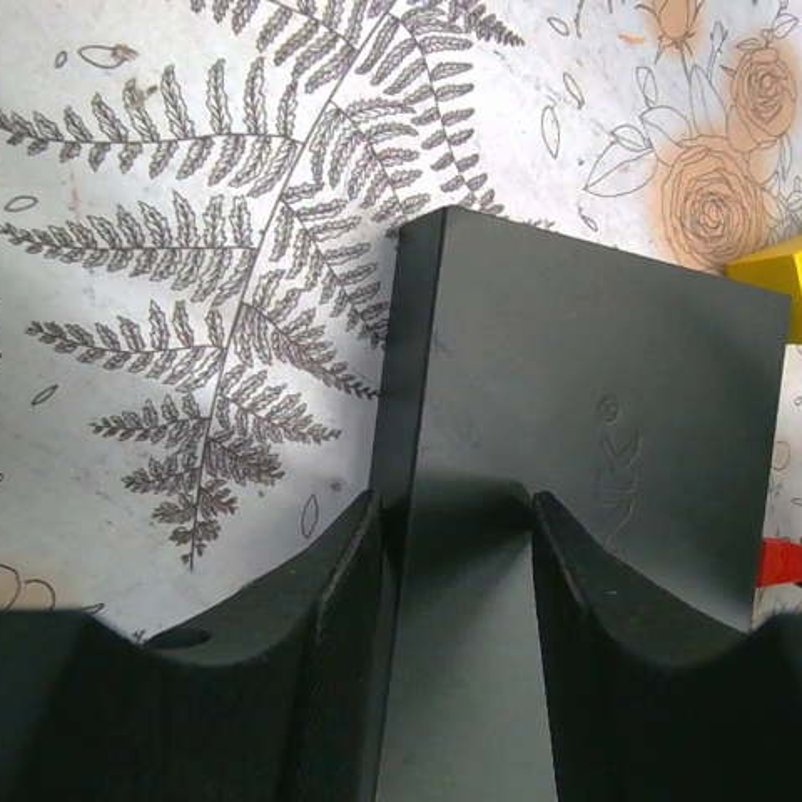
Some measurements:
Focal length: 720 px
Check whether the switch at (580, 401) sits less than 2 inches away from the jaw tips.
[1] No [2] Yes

[2]

